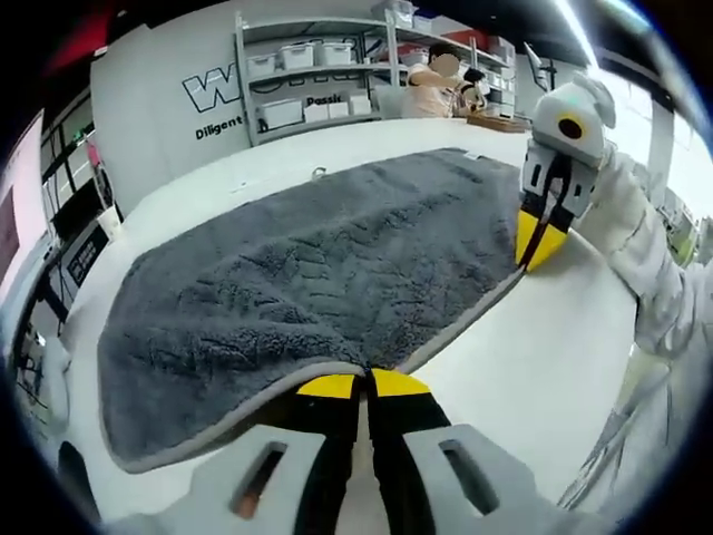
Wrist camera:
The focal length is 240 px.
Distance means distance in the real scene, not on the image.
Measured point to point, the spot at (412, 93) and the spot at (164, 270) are 153.2 cm apart.
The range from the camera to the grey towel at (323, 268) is 19.1 cm.
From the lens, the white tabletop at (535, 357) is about 11.4 cm away.
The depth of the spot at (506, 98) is 307.8 cm.
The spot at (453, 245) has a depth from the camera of 19.8 cm.
